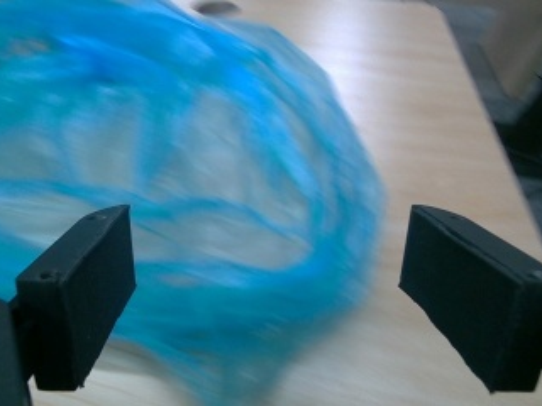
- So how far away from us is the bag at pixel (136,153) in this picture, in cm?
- 23.0 cm
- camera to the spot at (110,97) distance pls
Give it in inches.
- 10.3 in
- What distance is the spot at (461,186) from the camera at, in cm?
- 23.7 cm
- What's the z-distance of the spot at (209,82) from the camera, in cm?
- 27.5 cm
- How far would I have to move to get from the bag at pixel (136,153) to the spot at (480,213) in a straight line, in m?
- 0.211 m
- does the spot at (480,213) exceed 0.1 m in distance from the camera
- Yes
